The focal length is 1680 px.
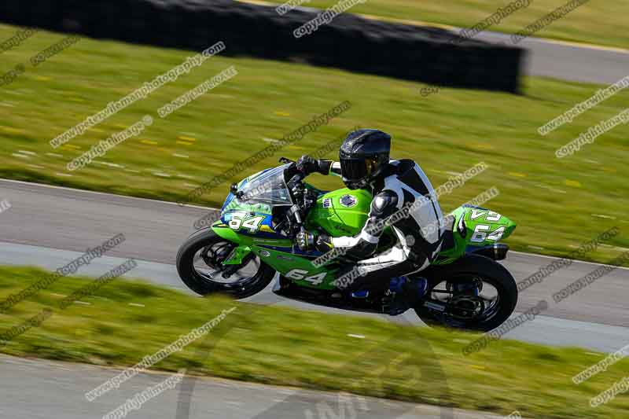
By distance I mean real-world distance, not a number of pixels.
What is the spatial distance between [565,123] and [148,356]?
21284 mm

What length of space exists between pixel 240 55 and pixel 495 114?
6.84m

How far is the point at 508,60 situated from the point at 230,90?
10687 mm

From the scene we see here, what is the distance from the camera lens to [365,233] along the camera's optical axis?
16453mm

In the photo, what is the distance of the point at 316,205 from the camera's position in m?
17.4

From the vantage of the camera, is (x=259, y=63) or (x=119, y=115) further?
(x=259, y=63)

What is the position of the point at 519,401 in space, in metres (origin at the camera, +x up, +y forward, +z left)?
(-1.75, 15.31, -1.87)

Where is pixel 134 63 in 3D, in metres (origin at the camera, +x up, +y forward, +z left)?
(3.19, 36.53, 3.92)

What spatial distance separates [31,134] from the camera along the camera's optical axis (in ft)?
89.9

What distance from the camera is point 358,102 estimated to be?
34.9 m

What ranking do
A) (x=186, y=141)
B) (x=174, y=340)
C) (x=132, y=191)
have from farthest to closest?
(x=186, y=141)
(x=132, y=191)
(x=174, y=340)

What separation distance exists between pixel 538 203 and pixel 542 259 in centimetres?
421

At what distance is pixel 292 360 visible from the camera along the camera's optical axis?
52.0 ft

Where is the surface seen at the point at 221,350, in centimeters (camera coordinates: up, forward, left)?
(-133, 1587, 88)

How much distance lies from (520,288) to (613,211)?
642cm

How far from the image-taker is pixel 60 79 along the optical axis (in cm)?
3350

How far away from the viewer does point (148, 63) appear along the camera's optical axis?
36656 millimetres

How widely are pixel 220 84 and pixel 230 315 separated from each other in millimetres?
18334

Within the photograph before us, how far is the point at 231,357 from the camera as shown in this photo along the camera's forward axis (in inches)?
617

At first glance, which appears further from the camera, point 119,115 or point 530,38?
point 530,38

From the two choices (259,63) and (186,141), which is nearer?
(186,141)

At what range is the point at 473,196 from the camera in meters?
26.7

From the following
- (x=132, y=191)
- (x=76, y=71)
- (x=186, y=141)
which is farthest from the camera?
(x=76, y=71)
